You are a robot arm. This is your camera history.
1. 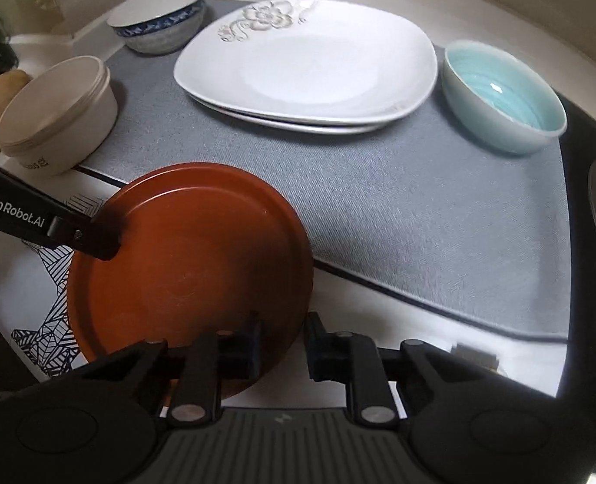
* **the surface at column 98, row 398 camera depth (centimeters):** 5.3
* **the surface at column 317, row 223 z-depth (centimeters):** 19.5
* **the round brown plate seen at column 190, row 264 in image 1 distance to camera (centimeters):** 16.0
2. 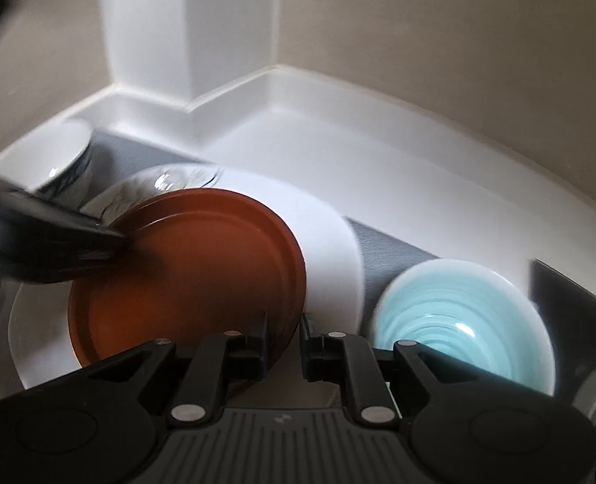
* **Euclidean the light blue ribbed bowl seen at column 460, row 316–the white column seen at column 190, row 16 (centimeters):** 32.6
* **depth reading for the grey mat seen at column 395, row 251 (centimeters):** 24.1
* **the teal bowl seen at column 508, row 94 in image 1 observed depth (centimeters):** 24.4
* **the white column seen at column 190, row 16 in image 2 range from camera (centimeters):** 23.3
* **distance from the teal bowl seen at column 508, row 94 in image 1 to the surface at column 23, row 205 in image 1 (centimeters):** 38.1
